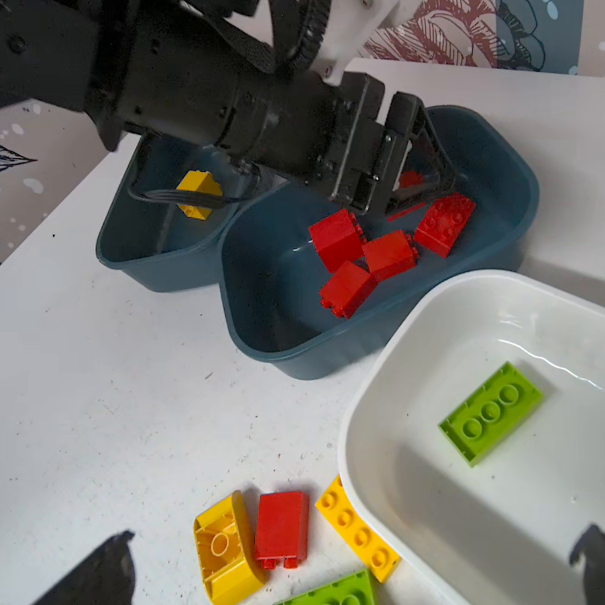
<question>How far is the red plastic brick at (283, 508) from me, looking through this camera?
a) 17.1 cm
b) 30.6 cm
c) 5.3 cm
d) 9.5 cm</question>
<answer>b) 30.6 cm</answer>
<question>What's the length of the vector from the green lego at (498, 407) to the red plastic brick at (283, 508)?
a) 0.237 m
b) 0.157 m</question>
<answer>b) 0.157 m</answer>
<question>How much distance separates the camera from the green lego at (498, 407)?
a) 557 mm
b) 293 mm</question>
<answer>b) 293 mm</answer>
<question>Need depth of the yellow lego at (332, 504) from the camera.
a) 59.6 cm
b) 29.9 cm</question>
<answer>b) 29.9 cm</answer>
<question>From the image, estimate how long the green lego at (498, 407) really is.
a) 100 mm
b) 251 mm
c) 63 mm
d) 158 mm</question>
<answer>c) 63 mm</answer>
